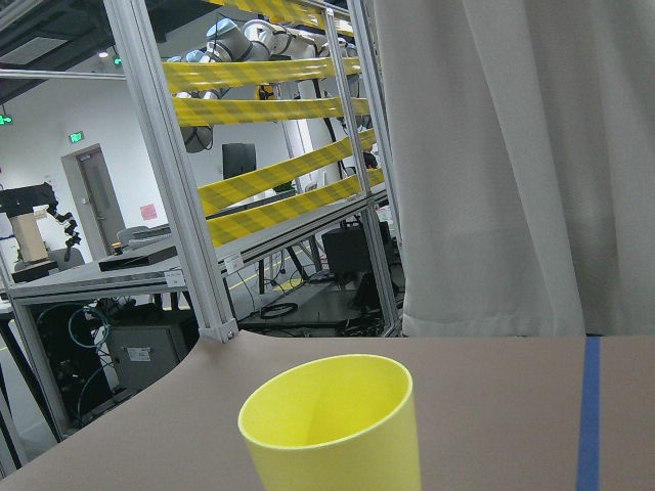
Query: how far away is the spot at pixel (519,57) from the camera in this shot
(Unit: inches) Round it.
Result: 32 inches
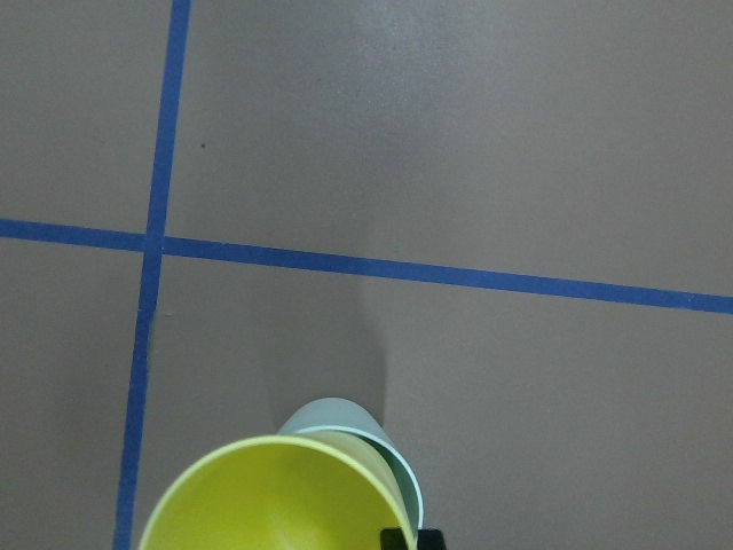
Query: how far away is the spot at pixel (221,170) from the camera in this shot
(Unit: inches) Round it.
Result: 12 inches
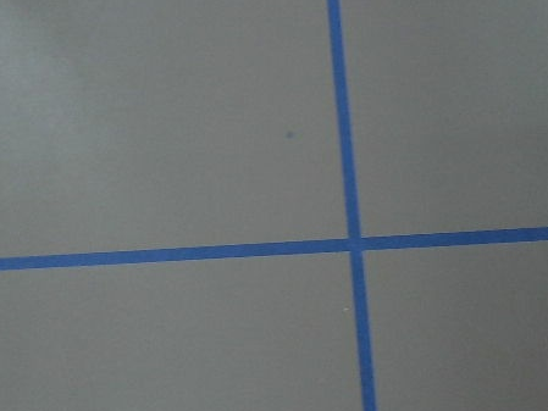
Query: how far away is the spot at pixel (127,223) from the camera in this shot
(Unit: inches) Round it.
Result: 19 inches
